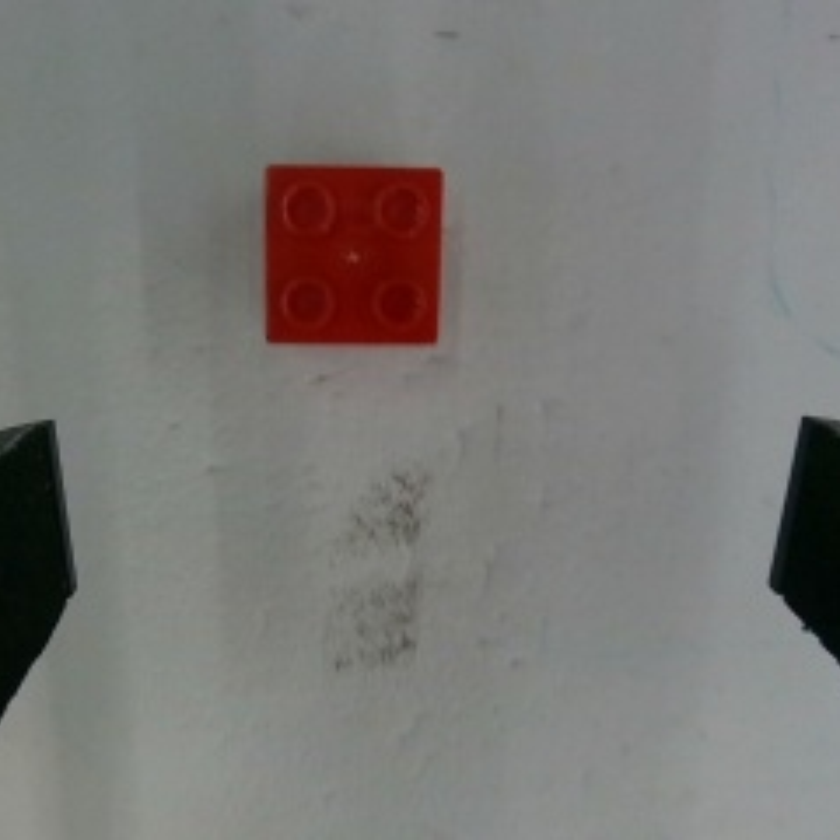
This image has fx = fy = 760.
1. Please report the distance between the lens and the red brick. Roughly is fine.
~5 inches
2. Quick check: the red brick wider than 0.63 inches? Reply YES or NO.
YES
